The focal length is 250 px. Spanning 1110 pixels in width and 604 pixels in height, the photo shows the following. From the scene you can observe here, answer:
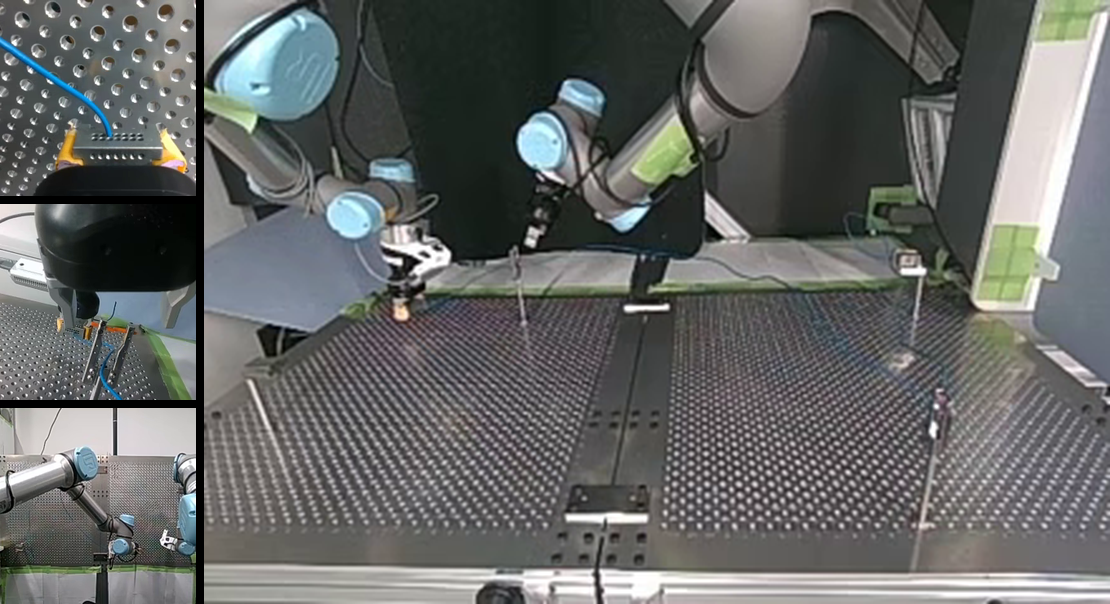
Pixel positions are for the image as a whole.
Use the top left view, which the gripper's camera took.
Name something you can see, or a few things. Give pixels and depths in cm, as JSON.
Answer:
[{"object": "grey connector", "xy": [118, 147], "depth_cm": 10.8}]

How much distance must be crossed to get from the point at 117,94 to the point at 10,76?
75 millimetres

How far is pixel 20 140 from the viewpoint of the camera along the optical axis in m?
0.205

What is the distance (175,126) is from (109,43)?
0.258 ft

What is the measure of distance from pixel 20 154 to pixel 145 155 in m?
0.145

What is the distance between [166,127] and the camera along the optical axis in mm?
180

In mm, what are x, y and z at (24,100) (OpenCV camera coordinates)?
(-54, 2, 185)

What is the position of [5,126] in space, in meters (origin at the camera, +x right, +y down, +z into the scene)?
(-0.073, 0.023, 0.199)

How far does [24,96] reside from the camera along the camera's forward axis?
0.180 m

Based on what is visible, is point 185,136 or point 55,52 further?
point 185,136

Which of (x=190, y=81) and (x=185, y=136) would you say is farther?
(x=185, y=136)

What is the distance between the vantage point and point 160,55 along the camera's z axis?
15.0 cm

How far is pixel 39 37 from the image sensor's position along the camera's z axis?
15.4cm

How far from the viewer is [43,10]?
14.5 centimetres

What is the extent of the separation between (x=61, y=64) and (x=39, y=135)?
68 mm

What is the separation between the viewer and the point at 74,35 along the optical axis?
151 millimetres

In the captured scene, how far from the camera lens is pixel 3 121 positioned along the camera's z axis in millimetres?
196

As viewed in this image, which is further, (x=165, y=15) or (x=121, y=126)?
(x=121, y=126)
